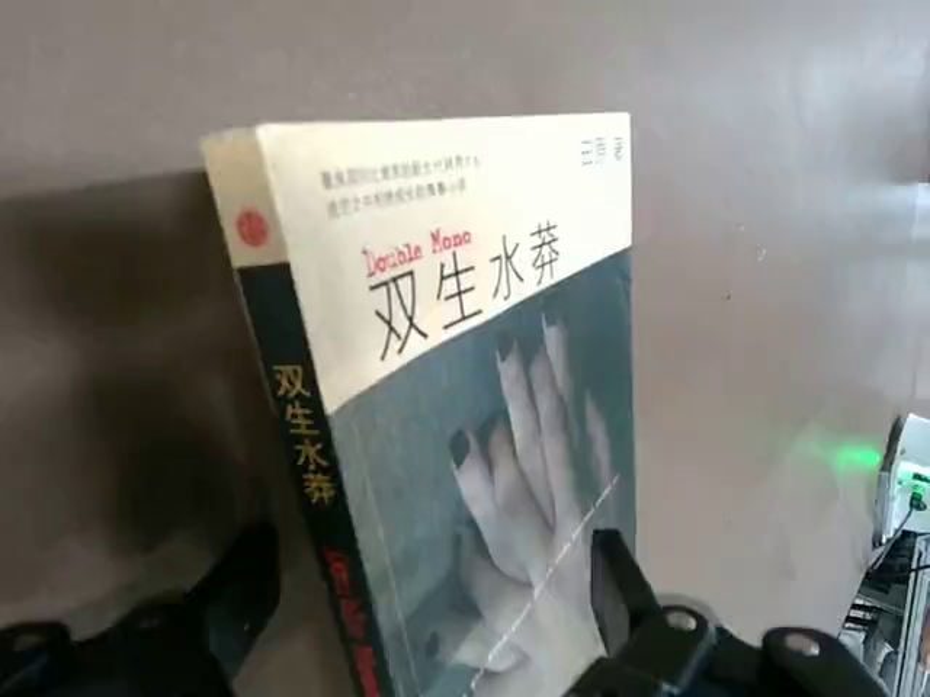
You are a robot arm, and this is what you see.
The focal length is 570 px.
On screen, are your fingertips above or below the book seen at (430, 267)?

below

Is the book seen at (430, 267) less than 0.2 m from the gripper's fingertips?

yes

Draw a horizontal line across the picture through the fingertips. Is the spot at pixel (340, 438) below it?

no

